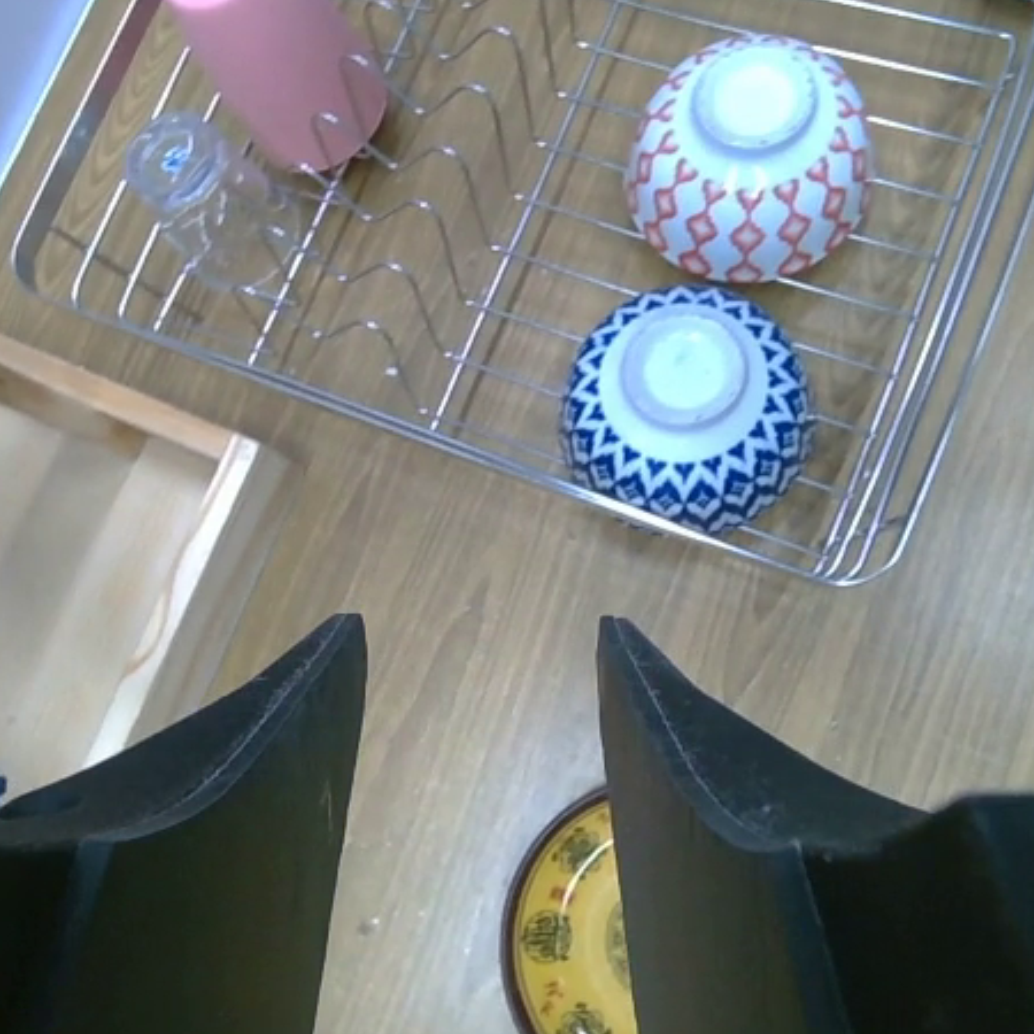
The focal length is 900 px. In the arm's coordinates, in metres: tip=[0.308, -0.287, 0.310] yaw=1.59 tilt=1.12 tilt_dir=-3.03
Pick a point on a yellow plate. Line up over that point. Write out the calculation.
Yellow plate: pixel (566, 966)
Going straight down, the gripper lands at: (627, 705)
Gap right in the picture ≈ -0.031 m
Gap up in the picture ≈ -0.115 m
Picture right, in the arm's axes = (cos(yaw), sin(yaw)) = (cos(1.59), sin(1.59)) = (-0.019, 1.000)
Picture up, in the arm's axes = (-sin(yaw), cos(yaw)) = (-1.000, -0.019)
Move = gap right * picture right + gap up * picture up = -0.031 * (-0.019, 1.000) + (-0.115) * (-1.000, -0.019) = (0.116, -0.029) m
New position = tip + move = (0.308, -0.287) + (0.116, -0.029) = (0.424, -0.316) m
Length of the move = sqrt(0.116^2 + (-0.029)^2) = 0.120 m
Lined up to begin with (within 0.02 m)? 0.120 >= 0.02, so no
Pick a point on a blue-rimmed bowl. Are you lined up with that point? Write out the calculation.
Blue-rimmed bowl: pixel (688, 421)
Going straight down, the gripper lands at: (627, 705)
Gap right in the picture ≈ 0.035 m
Gap up in the picture ≈ 0.107 m
Picture right, in the arm's axes = (cos(yaw), sin(yaw)) = (cos(1.59), sin(1.59)) = (-0.019, 1.000)
Picture up, in the arm's axes = (-sin(yaw), cos(yaw)) = (-1.000, -0.019)
Move = gap right * picture right + gap up * picture up = 0.035 * (-0.019, 1.000) + 0.107 * (-1.000, -0.019) = (-0.108, 0.033) m
New position = tip + move = (0.308, -0.287) + (-0.108, 0.033) = (0.200, -0.254) m
Length of the move = sqrt((-0.108)^2 + 0.033^2) = 0.113 m
Lined up (within 0.02 m)? 0.113 >= 0.02, so no
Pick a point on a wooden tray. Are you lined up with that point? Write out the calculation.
Wooden tray: pixel (86, 525)
Going straight down, the gripper lands at: (627, 705)
Gap right in the picture ≈ -0.293 m
Gap up in the picture ≈ 0.102 m
Picture right, in the arm's axes = (cos(yaw), sin(yaw)) = (cos(1.59), sin(1.59)) = (-0.019, 1.000)
Picture up, in the arm's axes = (-sin(yaw), cos(yaw)) = (-1.000, -0.019)
Move = gap right * picture right + gap up * picture up = -0.293 * (-0.019, 1.000) + 0.102 * (-1.000, -0.019) = (-0.096, -0.295) m
New position = tip + move = (0.308, -0.287) + (-0.096, -0.295) = (0.212, -0.582) m
Length of the move = sqrt((-0.096)^2 + (-0.295)^2) = 0.310 m
Lined up (within 0.02 m)? 0.310 >= 0.02, so no
